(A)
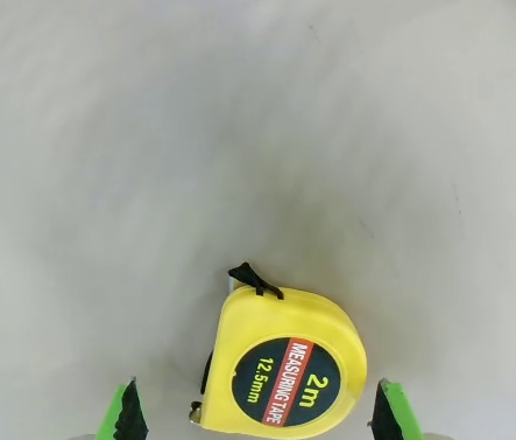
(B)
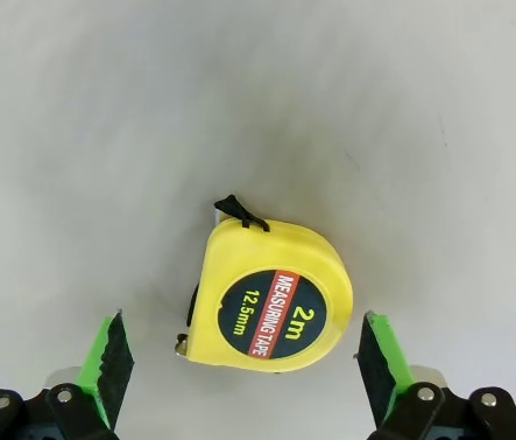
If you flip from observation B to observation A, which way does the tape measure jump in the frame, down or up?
down
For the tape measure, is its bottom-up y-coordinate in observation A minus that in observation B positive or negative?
negative
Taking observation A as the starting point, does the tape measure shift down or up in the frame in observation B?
up
